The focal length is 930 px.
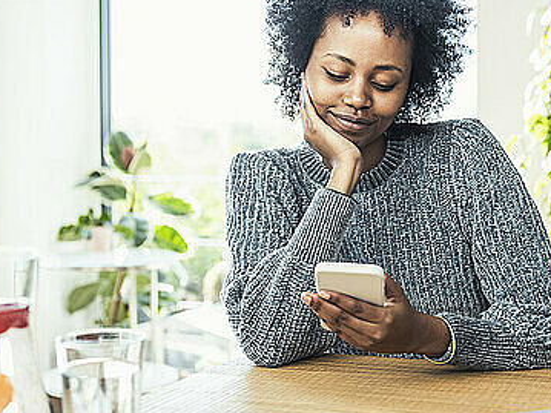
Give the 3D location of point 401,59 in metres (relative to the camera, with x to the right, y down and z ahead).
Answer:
(0.23, -0.26, 1.65)

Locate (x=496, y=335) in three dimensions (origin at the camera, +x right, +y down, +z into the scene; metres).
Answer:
(0.32, 0.19, 1.35)

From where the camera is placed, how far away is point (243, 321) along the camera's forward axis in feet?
4.75

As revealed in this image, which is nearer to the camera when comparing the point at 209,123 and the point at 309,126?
the point at 309,126

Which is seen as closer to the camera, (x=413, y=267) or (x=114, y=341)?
(x=114, y=341)

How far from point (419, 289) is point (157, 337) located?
229 cm

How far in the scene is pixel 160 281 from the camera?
3.82 m

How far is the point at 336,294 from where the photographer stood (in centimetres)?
125

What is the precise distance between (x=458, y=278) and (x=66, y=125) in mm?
2507

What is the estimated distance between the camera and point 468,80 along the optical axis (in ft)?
11.0

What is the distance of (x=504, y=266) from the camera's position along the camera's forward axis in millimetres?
1511

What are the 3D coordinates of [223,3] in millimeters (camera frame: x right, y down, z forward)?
(-209, -814, 3719)

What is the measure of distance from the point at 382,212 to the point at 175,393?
60cm

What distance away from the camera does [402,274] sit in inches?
63.6

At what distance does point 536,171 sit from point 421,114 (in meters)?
1.55

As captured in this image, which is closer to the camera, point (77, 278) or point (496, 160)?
point (496, 160)

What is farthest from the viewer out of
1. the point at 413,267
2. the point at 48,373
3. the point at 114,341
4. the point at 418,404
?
the point at 48,373

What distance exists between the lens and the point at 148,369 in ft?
11.9

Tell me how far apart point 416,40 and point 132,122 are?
7.71 feet

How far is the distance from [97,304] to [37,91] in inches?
36.1

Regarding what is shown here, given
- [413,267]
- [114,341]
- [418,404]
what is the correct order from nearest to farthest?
[114,341] < [418,404] < [413,267]

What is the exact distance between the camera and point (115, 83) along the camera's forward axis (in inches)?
155

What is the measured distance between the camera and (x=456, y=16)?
179cm
